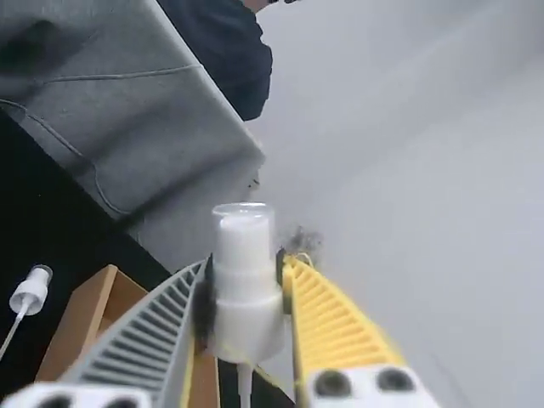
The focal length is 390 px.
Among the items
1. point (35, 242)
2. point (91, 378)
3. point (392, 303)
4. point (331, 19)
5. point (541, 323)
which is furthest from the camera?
point (331, 19)

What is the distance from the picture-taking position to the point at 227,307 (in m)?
0.11

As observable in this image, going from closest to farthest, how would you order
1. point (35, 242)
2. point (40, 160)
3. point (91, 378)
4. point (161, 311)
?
point (91, 378)
point (161, 311)
point (35, 242)
point (40, 160)

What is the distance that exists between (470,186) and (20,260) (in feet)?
3.34

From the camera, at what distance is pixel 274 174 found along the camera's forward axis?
4.688 feet

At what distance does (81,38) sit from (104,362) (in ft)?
1.70

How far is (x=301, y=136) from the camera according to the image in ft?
4.62

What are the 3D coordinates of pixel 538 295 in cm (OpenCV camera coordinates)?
(58.2, 20.3, 81.4)

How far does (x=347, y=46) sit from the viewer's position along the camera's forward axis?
4.472 ft

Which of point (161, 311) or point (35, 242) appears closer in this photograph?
point (161, 311)

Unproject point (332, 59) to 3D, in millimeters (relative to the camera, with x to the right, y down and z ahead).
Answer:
(249, -496, 1375)

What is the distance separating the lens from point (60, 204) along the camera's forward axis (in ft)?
1.48

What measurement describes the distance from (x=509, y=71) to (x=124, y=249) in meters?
1.14

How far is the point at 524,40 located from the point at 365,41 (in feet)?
1.56

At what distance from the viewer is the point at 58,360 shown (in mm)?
289

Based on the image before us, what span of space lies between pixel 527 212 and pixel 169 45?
86.6cm

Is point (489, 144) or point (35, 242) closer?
point (35, 242)

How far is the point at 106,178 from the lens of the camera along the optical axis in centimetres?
63.1

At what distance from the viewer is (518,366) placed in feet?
2.55

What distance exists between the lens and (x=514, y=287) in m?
0.85

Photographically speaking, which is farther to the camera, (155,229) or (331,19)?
(331,19)

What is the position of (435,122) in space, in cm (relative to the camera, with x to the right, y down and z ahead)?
(52.0, -22.9, 116.7)

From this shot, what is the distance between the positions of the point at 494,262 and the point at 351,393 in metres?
0.98
